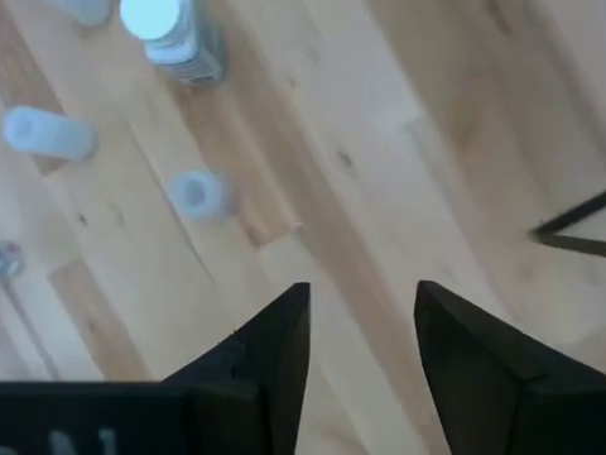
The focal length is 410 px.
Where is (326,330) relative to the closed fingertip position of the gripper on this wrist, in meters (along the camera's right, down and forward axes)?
(0.003, 0.065, 0.225)

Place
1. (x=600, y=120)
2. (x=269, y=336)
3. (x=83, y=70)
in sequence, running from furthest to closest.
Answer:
(x=83, y=70) > (x=600, y=120) > (x=269, y=336)

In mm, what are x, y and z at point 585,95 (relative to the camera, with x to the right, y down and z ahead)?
(213, -99, 295)

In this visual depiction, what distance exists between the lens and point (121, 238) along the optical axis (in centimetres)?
35.5

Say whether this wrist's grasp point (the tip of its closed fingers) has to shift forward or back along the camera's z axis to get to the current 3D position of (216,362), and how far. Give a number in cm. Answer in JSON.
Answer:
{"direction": "back", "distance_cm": 4.4}

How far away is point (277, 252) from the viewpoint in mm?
336

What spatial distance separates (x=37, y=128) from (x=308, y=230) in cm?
20.9

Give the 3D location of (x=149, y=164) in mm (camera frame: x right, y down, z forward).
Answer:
(-127, -52, 348)

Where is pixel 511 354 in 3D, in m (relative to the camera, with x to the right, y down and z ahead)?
(0.034, 0.020, 0.064)

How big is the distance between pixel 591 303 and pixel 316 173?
0.776 ft

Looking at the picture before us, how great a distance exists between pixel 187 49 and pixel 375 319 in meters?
0.240

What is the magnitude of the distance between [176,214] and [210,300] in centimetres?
7.7

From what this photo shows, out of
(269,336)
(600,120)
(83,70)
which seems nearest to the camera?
(269,336)

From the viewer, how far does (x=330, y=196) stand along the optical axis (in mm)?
327

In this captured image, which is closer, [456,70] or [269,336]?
[269,336]

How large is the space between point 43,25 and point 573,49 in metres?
0.428

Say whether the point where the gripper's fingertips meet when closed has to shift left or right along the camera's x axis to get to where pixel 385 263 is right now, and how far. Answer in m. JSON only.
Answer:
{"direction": "right", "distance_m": 0.050}

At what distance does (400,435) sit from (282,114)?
0.278 m

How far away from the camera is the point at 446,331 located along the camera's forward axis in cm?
8.0

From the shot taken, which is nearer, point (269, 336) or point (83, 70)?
point (269, 336)

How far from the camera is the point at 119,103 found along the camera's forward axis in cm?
34.8

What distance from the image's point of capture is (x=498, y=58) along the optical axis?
30.3 cm

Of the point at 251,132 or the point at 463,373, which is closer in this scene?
the point at 463,373

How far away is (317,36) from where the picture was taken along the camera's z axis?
1.056ft

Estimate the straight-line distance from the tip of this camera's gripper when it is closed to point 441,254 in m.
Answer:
0.228

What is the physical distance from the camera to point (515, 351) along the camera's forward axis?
65 mm

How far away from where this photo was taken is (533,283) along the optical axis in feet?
1.009
